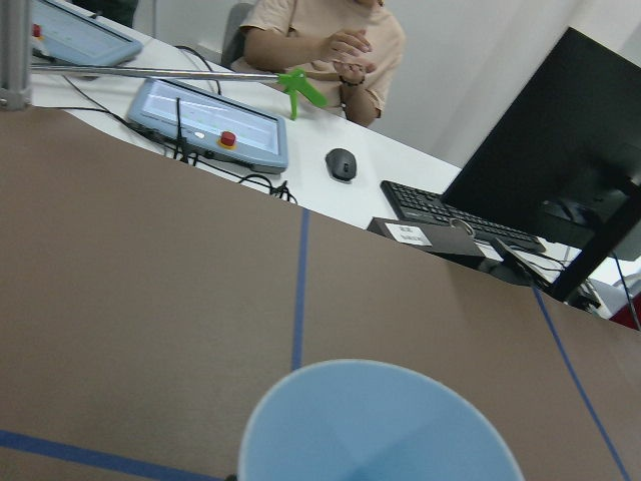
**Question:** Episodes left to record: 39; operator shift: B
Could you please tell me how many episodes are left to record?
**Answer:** There are 39 episodes left to record.

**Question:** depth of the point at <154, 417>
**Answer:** About 352 mm

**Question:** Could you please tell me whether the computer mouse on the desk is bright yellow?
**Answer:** No, the computer mouse is black.

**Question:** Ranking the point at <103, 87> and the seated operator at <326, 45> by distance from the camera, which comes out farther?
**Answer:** The seated operator at <326, 45>

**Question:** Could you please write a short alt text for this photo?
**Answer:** A tilted view over a brown surface marked with blue lines, with a person, a computer mouse, a keyboard and a screen at a white desk behind it.

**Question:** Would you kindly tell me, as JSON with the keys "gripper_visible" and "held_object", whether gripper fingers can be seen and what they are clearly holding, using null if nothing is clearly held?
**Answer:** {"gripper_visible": false, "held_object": null}

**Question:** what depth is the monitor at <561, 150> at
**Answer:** About 733 mm

